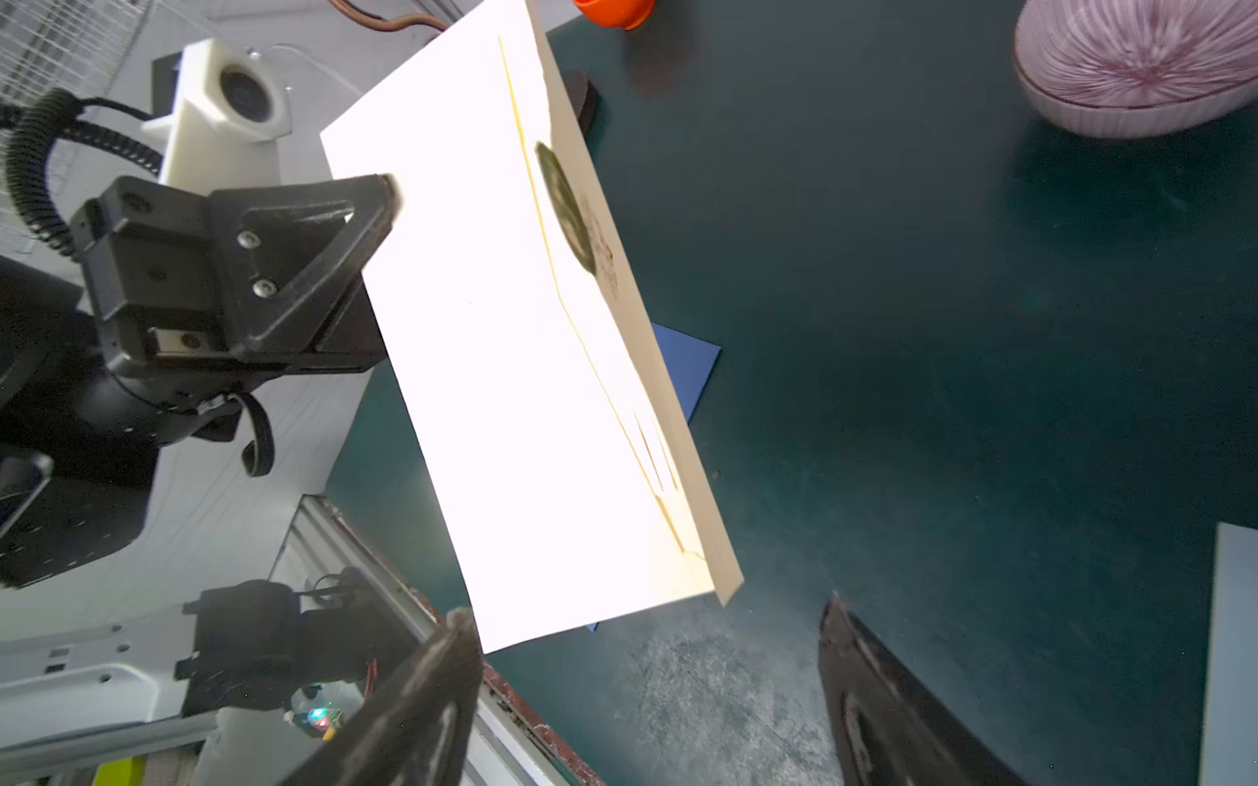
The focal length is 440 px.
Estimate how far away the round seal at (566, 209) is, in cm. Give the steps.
Physical span ~ 4.9 cm
Edges: (540, 143), (593, 274)
Apparent span = sqrt((593 - 540)**2 + (274 - 143)**2) = 141 px
Depth = focal length * physical span / apparent span = 440 * 4.9 / 141 = 15.3 cm
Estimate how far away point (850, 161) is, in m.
0.321
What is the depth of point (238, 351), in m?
0.188
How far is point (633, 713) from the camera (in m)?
0.291
